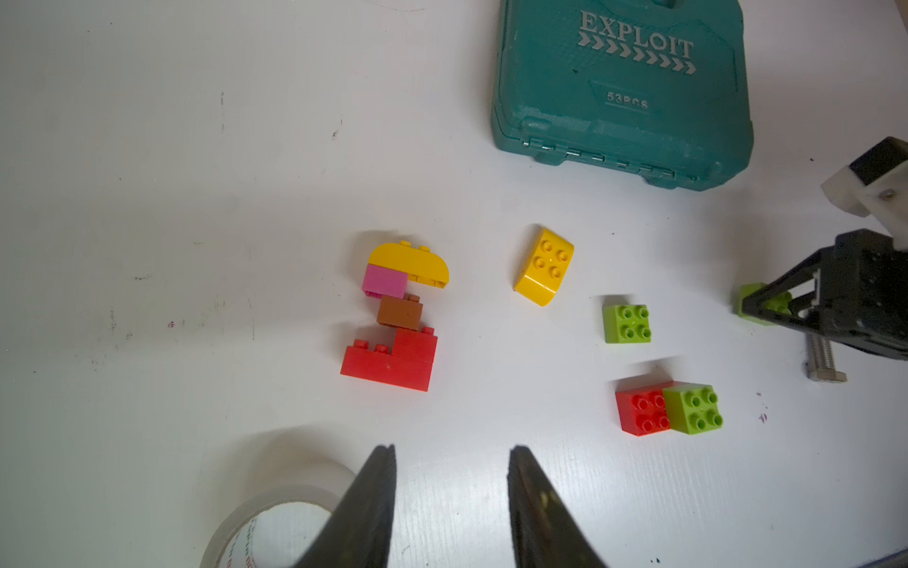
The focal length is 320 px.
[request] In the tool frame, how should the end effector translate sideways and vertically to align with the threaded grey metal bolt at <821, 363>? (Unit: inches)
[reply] right by 14.3, down by 4.7
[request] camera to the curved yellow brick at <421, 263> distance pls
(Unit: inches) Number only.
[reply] 9.6
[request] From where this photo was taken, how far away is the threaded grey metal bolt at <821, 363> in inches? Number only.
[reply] 12.3
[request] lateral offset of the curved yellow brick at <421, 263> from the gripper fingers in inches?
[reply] left by 1.0
